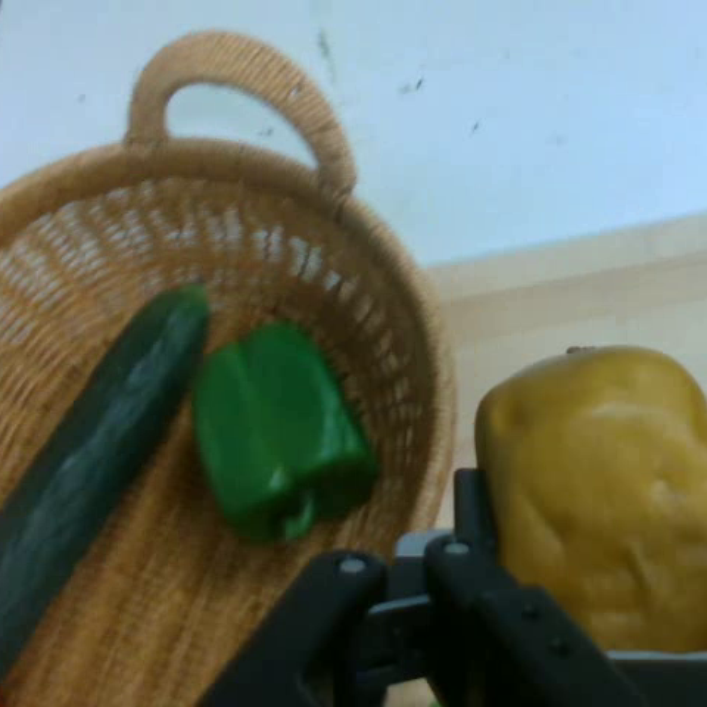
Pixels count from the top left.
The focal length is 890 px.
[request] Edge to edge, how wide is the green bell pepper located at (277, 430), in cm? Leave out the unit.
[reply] 6.0
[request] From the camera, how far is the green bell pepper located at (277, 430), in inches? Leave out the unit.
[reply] 13.8
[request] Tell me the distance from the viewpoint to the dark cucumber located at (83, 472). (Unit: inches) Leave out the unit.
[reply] 14.4
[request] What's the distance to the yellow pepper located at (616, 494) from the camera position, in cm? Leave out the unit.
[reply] 14.7
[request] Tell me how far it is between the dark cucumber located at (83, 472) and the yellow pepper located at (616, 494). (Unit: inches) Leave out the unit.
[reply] 11.1
